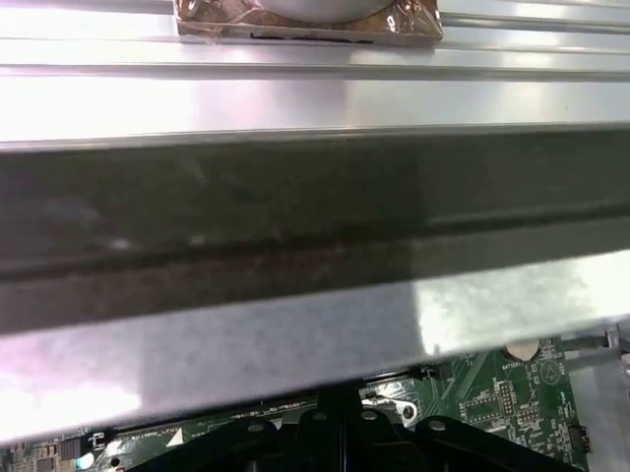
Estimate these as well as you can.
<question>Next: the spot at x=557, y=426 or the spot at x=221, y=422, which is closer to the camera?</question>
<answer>the spot at x=221, y=422</answer>
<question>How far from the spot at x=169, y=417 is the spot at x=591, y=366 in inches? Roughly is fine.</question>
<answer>9 inches</answer>
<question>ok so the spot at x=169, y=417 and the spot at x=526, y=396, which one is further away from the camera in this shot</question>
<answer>the spot at x=526, y=396</answer>
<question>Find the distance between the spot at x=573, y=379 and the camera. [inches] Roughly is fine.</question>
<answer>9 inches</answer>
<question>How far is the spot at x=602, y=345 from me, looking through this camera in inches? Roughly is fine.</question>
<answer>9 inches</answer>
